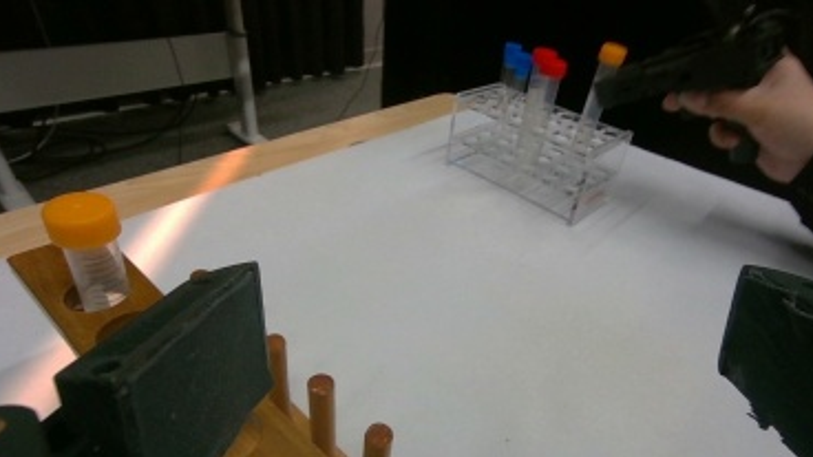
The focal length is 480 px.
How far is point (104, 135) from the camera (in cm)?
176.3
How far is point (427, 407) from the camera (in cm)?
26.6
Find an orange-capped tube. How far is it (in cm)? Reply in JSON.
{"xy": [78, 215], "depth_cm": 16.1}
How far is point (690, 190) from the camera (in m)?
0.527
